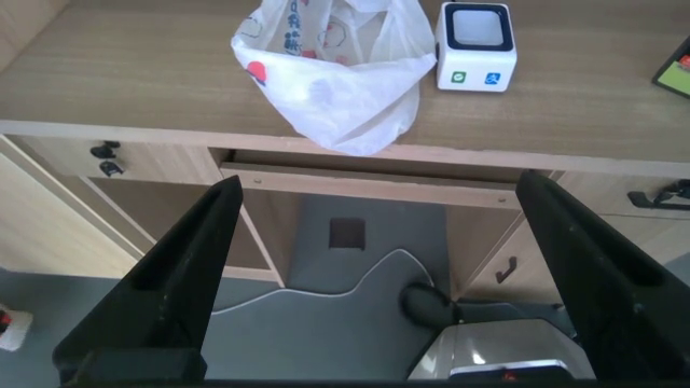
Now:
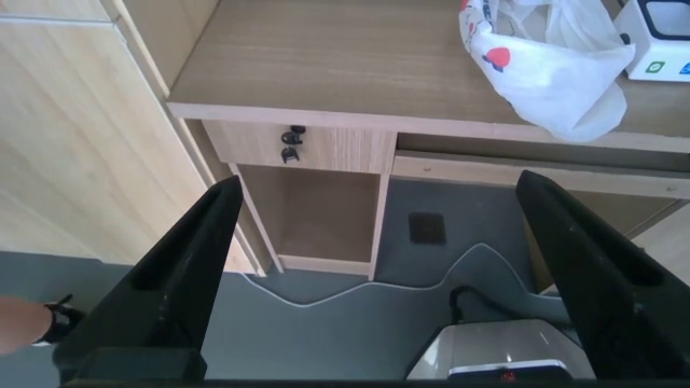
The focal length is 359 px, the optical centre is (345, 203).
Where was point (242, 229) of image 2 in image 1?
[124, 238]
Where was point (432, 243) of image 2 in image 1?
[352, 248]
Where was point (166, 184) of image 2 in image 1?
[20, 196]
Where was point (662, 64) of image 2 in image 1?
[464, 74]
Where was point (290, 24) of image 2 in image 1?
[123, 36]
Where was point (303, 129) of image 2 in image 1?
[117, 144]
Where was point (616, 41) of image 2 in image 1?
[426, 50]
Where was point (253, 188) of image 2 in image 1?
[121, 199]
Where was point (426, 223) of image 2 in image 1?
[347, 229]
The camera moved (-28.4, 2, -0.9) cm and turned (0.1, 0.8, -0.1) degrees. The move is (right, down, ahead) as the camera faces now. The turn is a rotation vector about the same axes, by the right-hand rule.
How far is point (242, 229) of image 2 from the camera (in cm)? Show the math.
In image 1: (124, 238)
Lens distortion: small
Without the rotation = (124, 238) rotated by (-0.1, -0.8, 0.1) degrees = (117, 239)
Parallax in x = 117 - 242 = -125 px
Pixels from centre = 117 - 345 = -228 px
Depth = (focal length * move right - pixels from centre * move ahead) / parallax = (359 * (-28.4) - (-228) * (-0.9)) / (-125) = (-10195.6 - 205.2) / (-125) = -10400.8 / (-125) = 83.2 cm
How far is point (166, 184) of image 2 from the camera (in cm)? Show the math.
In image 1: (20, 196)
Lens distortion: small
Without the rotation = (20, 196) rotated by (-0.1, -0.8, 0.1) degrees = (11, 196)
Parallax in x = 11 - 166 = -155 px
Pixels from centre = 11 - 345 = -334 px
Depth = (focal length * move right - pixels from centre * move ahead) / parallax = (359 * (-28.4) - (-334) * (-0.9)) / (-155) = (-10195.6 - 300.6) / (-155) = -10496.2 / (-155) = 67.7 cm
